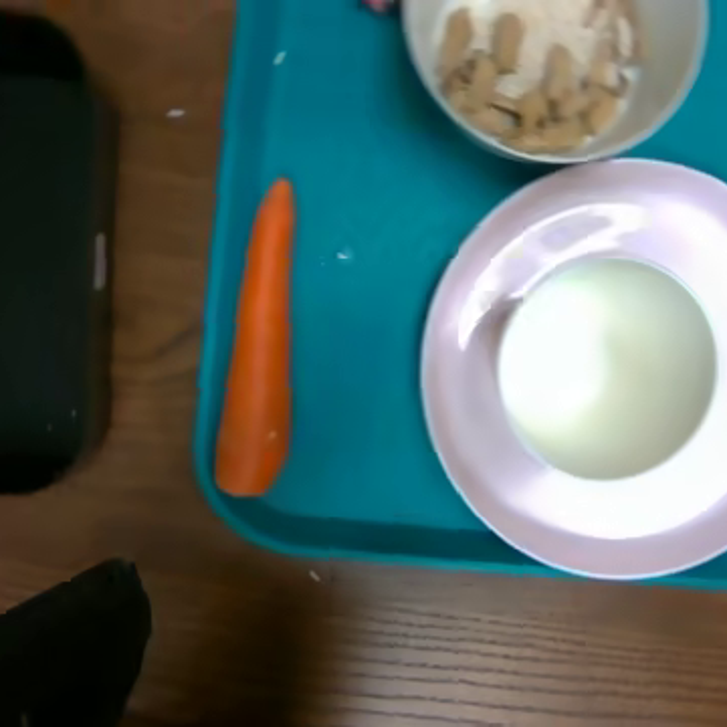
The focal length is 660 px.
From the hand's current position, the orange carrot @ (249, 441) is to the left.
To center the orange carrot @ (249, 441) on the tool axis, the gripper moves 9 cm left and 8 cm down.
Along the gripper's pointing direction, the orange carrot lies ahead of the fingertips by 16 cm.
